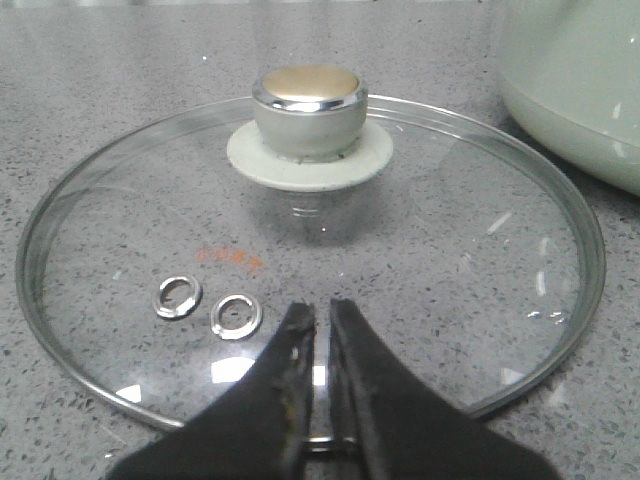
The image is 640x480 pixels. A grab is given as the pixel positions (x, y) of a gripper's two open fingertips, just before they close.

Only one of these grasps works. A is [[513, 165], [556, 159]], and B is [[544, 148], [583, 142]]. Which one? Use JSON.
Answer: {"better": "A", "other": "misses"}

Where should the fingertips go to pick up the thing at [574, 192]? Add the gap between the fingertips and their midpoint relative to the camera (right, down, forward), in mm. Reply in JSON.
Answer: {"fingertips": [[494, 171], [586, 164]], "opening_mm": 50, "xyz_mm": [115, -27, 259]}

